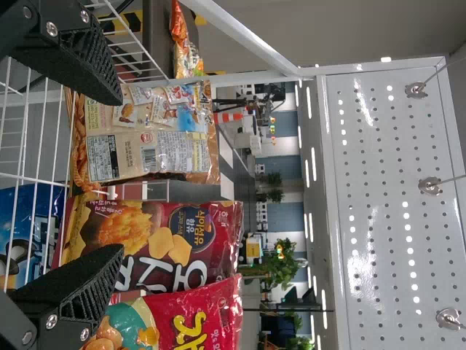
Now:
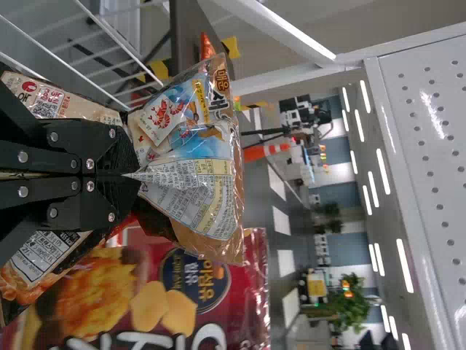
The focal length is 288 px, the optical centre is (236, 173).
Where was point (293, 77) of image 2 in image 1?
[264, 80]
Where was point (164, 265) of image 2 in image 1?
[172, 217]
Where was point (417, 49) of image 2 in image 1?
[352, 76]
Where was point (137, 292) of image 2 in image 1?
[153, 233]
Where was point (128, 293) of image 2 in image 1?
[147, 232]
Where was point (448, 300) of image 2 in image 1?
[343, 243]
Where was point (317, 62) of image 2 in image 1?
[282, 71]
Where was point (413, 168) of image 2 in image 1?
[337, 161]
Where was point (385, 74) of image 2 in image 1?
[329, 91]
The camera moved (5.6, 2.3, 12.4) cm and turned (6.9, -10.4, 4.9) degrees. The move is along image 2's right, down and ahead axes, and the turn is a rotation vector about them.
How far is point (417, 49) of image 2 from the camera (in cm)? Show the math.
Same point in image 1: (352, 76)
Lens distortion: small
Corrected for the turn = (352, 76) rotated by (-6.9, 10.4, -4.9) degrees = (404, 94)
Parallax in y = 94 − 49 = 45 px
Pixels from centre = 94 − 173 = -79 px
Depth = (focal length × move down − pixels from centre × move ahead) ÷ parallax = (288 × 2.3 − (-79) × 12.4) ÷ 45 = (662.4 − (-979.6)) ÷ 45 = 1642 ÷ 45 = 36.5 cm
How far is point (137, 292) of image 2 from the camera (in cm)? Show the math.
Same point in image 1: (153, 233)
Lens distortion: small
Corrected for the turn = (153, 233) rotated by (-6.9, 10.4, -4.9) degrees = (212, 272)
Parallax in x = 212 − 137 = 75 px
Pixels from centre = 212 − 236 = -24 px
Depth = (focal length × move right − pixels from centre × move ahead) ÷ parallax = (288 × 5.6 − (-24) × 12.4) ÷ 75 = (1612.8 − (-297.6)) ÷ 75 = 1910.4 ÷ 75 = 25.5 cm
